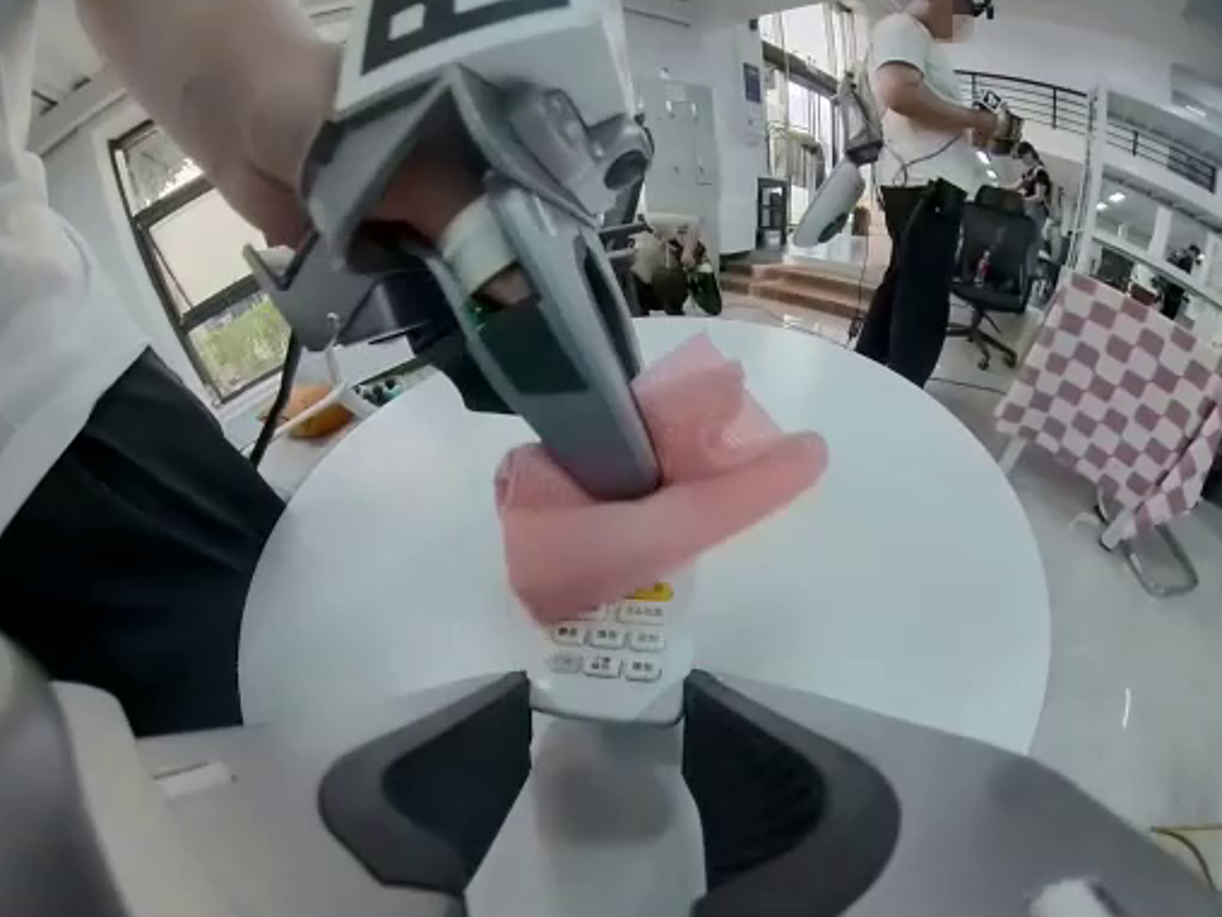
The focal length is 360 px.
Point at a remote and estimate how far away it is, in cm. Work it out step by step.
Pixel: (612, 665)
Opposite edges: (532, 646), (691, 646)
Span in the image = 691 - 532 = 159 px
Physical span ≈ 4.7 cm
Distance from the camera = focal length * physical span / span in the image = 360 * 4.7 / 159 = 10.6 cm
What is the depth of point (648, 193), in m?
2.434
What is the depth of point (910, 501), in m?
0.164
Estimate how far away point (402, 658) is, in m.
0.140
